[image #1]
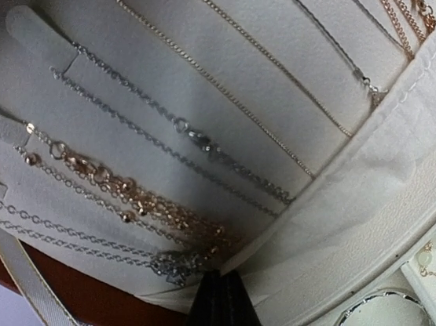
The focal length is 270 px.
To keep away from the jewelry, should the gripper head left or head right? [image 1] right
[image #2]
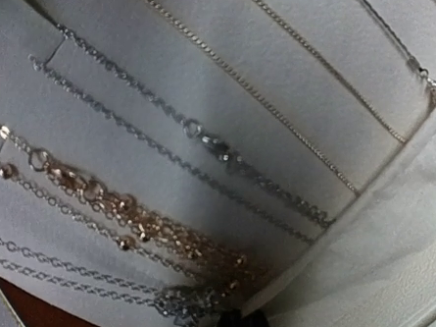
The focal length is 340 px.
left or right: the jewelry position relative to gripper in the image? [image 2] left
